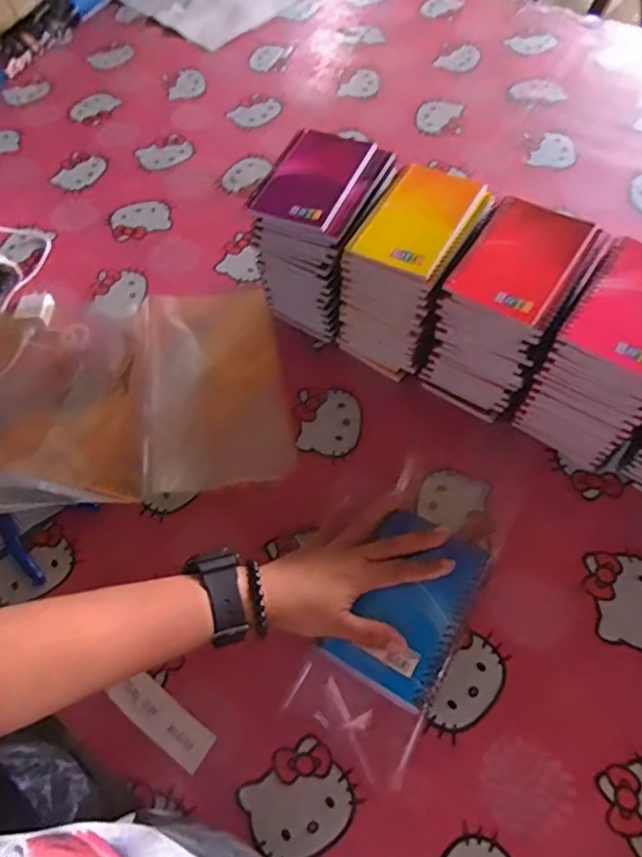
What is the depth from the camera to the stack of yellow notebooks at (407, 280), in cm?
58.6
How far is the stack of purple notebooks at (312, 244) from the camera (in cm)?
61.8
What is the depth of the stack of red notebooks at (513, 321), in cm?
55.2
